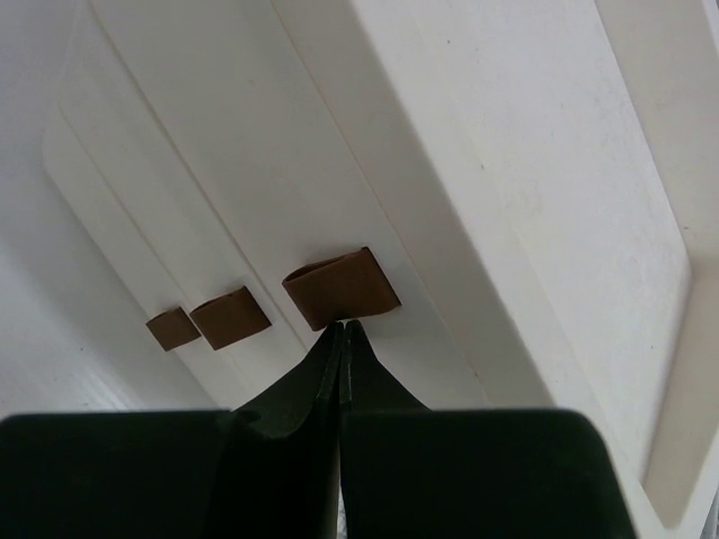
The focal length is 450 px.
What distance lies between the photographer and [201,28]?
11.9cm

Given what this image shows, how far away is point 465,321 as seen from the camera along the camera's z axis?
118 millimetres

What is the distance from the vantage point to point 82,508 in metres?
0.030

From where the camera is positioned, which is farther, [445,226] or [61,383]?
[61,383]

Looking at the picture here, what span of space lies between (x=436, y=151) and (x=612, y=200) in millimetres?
118

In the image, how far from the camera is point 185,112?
0.143 metres

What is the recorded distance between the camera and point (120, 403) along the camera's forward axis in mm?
270

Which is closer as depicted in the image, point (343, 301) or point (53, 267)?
point (343, 301)

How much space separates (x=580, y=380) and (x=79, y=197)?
10.34 inches

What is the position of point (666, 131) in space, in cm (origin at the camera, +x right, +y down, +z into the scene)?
(15.1, -7.0, 21.7)

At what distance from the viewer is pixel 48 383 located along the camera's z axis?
24.8cm

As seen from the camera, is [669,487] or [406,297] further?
[669,487]

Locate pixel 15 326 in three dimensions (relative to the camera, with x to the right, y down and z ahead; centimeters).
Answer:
(-19.2, 3.0, 24.3)

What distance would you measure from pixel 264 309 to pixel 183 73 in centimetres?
9.1

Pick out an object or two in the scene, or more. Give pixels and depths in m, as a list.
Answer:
- top handle [340,286]: 0.133 m

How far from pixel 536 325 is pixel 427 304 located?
0.029 metres

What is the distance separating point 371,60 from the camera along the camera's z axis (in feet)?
0.310

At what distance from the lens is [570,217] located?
153mm
